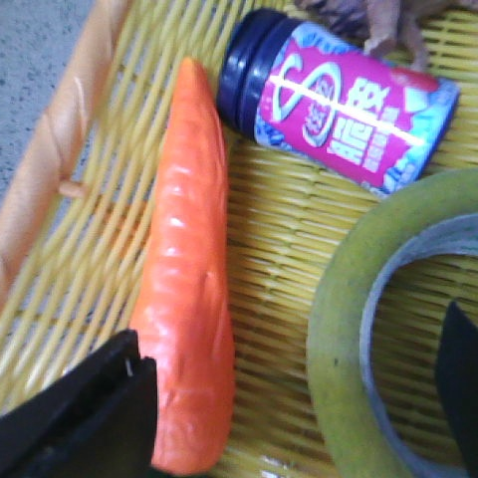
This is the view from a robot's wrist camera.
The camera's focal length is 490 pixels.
[request] 2.9 centimeters of clearance, enough for the small can at pixel (301, 90)?
[reply] Nope
[request] How far are the small can at pixel (301, 90) and the yellow basket at pixel (53, 286) from each other? Reply in plain English.
[reply] Approximately 10.6 centimeters.
[request] Please report the distance between the lens and the small can at pixel (301, 90). Reply in plain English.
[reply] Roughly 17.2 centimeters.
[request] What does the small can at pixel (301, 90) measure lengthwise? Reply in plain English.
[reply] I'd put the small can at pixel (301, 90) at 8.1 centimeters.
